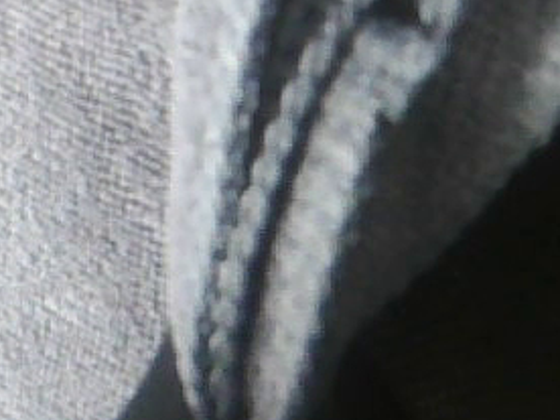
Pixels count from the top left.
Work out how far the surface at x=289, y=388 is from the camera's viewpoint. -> About 9.9 cm.
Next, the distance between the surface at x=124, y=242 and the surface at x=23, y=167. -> My estimate is 1.8 cm.
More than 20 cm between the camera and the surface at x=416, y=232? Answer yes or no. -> No
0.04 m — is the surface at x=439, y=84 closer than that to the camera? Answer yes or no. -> No
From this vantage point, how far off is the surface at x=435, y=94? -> 9.8 cm from the camera.
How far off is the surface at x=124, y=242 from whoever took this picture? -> It's about 13.0 cm away.
